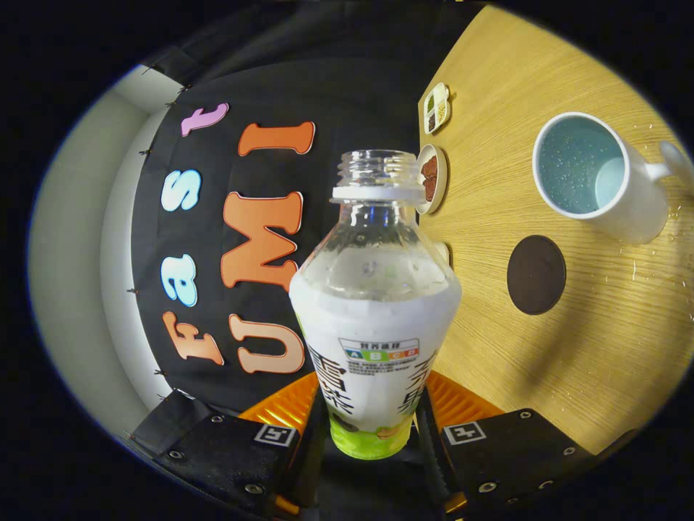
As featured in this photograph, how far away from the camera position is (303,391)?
0.106 metres

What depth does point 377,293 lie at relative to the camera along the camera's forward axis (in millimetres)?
66

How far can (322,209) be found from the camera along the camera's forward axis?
0.717m

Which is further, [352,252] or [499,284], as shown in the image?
[499,284]

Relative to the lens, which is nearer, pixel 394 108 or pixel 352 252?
pixel 352 252

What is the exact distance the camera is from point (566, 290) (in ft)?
0.536

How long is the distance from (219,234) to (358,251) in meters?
0.823

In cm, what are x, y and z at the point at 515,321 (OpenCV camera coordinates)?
(21.7, 9.0, 24.0)

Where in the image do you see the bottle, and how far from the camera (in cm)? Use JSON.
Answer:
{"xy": [374, 304], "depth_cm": 6.3}

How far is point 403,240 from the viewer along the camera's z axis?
7.5 centimetres

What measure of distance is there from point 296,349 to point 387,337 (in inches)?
31.93

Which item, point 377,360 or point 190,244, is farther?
point 190,244

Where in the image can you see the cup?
(590, 174)

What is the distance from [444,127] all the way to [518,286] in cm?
50.7

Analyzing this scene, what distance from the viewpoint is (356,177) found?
7.4cm

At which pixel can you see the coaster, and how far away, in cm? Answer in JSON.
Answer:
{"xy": [536, 274], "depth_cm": 21.4}

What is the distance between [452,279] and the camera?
74mm

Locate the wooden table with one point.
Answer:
(597, 340)

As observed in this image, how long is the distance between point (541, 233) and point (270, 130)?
87.6 centimetres

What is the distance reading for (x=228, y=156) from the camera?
0.726m

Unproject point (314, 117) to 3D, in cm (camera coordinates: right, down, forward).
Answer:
(-13.0, -58.3, 69.5)
